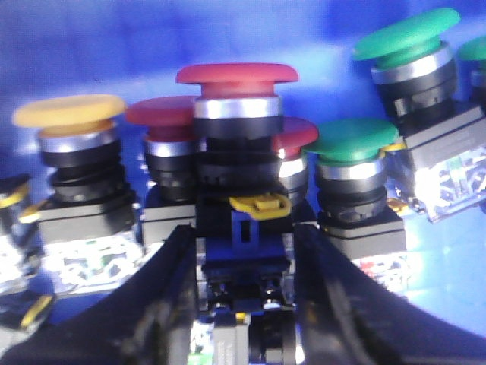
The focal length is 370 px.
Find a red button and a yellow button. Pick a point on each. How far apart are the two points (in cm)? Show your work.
Red button: pixel (237, 74), depth ~ 11.2 cm
Yellow button: pixel (71, 110), depth ~ 12.7 cm
Gap in the image plane ~ 5.7 cm
Depth gap = 12.7 - 11.2 = 1.5 cm
Total distance = sqrt(gap in the image plane**2 + depth gap**2) = sqrt(5.7**2 + 1.5**2) = 5.9 cm
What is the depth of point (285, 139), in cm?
13.5
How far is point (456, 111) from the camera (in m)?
0.146
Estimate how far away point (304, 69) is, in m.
0.165
